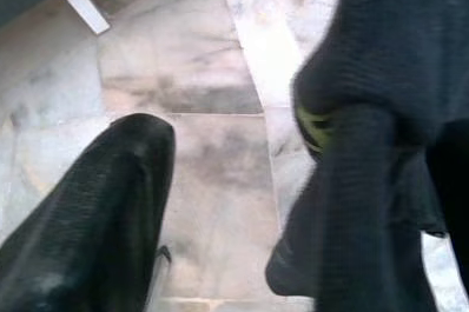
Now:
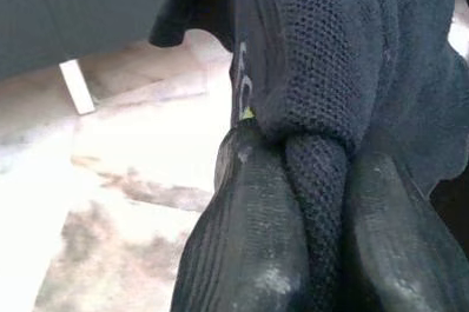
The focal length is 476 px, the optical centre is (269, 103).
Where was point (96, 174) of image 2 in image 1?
[130, 94]
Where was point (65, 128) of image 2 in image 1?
[87, 53]
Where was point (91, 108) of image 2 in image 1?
[106, 26]
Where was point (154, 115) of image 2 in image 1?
[172, 20]
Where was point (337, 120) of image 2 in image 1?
moved
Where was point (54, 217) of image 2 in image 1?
hidden
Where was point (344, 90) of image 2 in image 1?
moved
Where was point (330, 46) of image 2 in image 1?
moved
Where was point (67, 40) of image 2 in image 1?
out of view
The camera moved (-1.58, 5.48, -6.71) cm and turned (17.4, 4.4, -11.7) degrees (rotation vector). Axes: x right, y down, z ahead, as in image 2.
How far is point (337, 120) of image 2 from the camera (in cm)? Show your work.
Same point in image 1: it moved, so can't triangulate
Depth by eye: about 6.8 cm
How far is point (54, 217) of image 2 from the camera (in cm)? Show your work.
Same point in image 1: hidden, so can't triangulate
Depth by eye: about 91.7 cm
